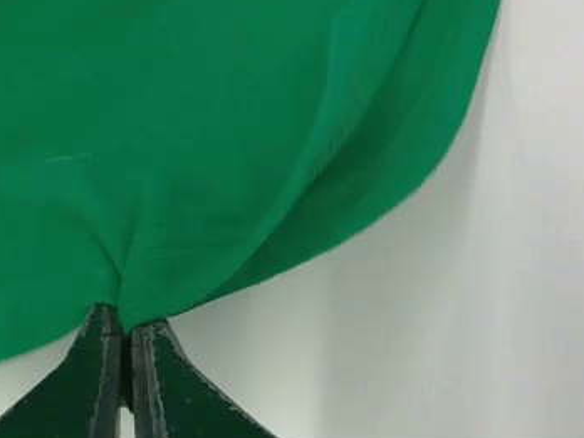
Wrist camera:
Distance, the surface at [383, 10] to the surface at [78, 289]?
Approx. 0.184 meters.

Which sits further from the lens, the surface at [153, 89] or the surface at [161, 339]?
The surface at [153, 89].

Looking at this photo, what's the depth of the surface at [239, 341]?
Approx. 0.298 meters.

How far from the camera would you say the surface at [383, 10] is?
Approx. 0.342 meters.

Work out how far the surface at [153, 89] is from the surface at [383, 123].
Approx. 0.102 meters.

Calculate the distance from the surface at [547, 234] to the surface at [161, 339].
Approx. 0.244 meters.

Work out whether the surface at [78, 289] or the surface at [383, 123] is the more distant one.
The surface at [383, 123].

